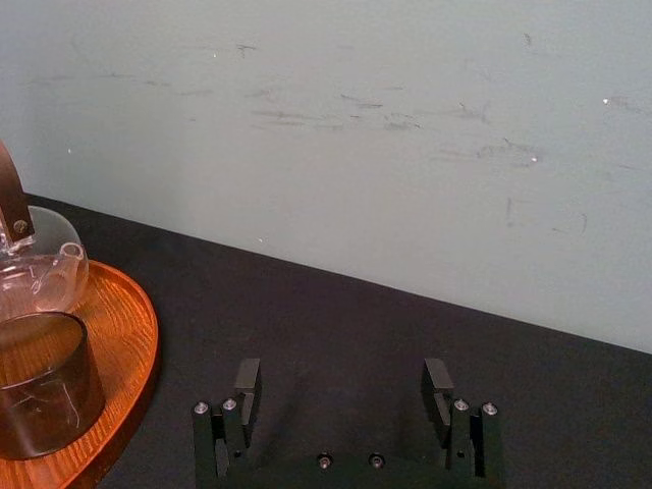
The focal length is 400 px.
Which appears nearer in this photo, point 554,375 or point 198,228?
point 554,375

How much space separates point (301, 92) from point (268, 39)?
5.8 cm

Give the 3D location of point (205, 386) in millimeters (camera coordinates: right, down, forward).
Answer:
(-90, 100, 293)

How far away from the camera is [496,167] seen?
0.352 m

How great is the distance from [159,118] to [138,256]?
0.528 feet

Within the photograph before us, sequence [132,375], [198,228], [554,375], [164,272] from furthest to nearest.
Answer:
[198,228] > [164,272] > [554,375] > [132,375]

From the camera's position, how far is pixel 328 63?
1.211 ft

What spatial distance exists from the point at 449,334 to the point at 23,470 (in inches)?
12.54

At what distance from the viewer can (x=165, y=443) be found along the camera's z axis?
25.0 centimetres

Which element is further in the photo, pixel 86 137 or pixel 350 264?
pixel 86 137

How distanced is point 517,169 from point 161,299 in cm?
34.7

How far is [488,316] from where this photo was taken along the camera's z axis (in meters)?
0.392

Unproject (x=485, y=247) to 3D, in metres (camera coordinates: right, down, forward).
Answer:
(0.150, -0.004, 0.383)

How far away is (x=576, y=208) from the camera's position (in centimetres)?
34.2

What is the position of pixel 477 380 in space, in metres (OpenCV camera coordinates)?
(0.118, 0.103, 0.316)

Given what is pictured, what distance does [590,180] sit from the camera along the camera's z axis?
13.01 inches

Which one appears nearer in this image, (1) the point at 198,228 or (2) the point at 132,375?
(2) the point at 132,375

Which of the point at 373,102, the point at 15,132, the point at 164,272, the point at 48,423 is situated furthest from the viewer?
the point at 15,132

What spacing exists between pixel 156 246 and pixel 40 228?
0.162 m

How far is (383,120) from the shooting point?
0.371 metres

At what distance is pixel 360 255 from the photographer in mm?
435

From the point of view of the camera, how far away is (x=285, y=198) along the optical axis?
1.448ft

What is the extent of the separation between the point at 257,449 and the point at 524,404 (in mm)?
196
